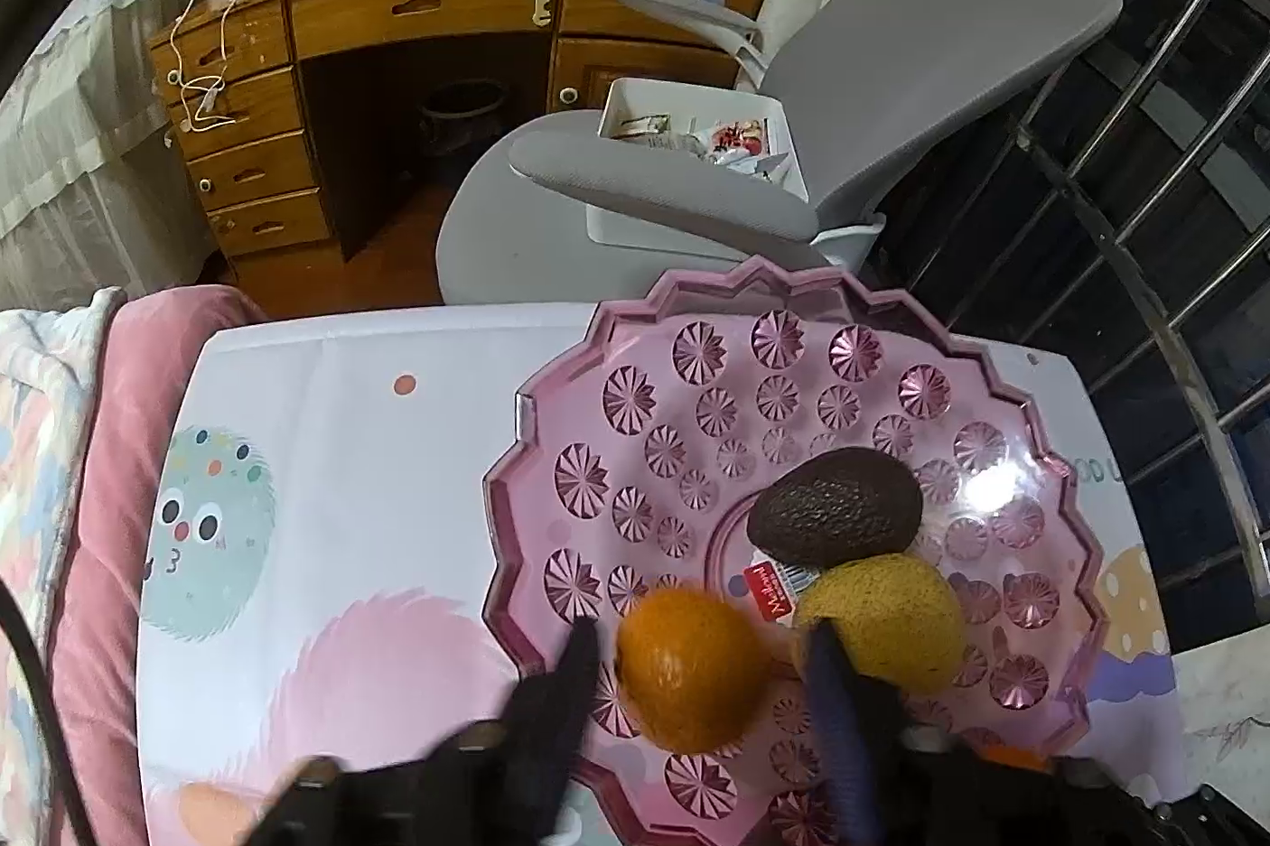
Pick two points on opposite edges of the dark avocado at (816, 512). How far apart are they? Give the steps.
Real size ≈ 7.9 cm
Edge pixels: (747, 528), (919, 489)
Size in the image = √((919 − 747)² + (528 − 489)²) = 176 px
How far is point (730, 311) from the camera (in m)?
0.249
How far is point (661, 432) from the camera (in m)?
0.247
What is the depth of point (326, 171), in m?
0.839
